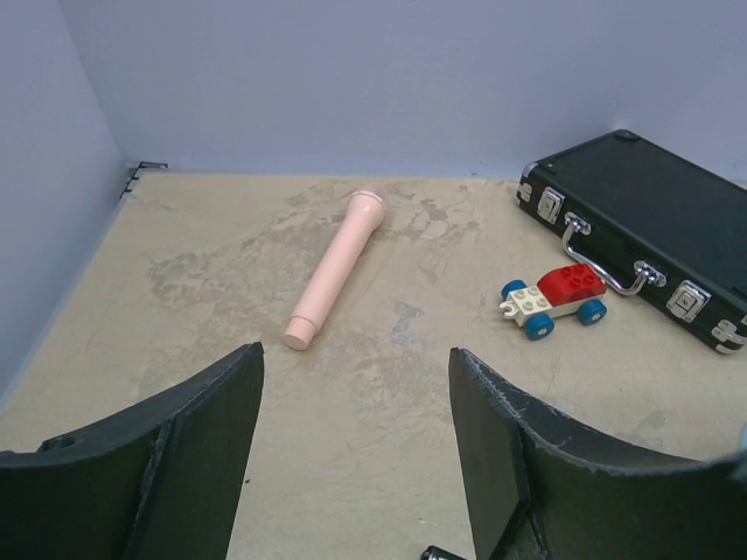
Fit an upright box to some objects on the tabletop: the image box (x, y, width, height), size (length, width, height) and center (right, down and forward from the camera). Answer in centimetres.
- toy block car: [500, 264, 107, 77]; [10.4, 5.8, 4.9]; [18.0, 2.5, 45.1] cm
- pink flashlight: [282, 184, 104, 166]; [21.8, 3.9, 4.5]; [-3.7, -1.7, 48.6] cm

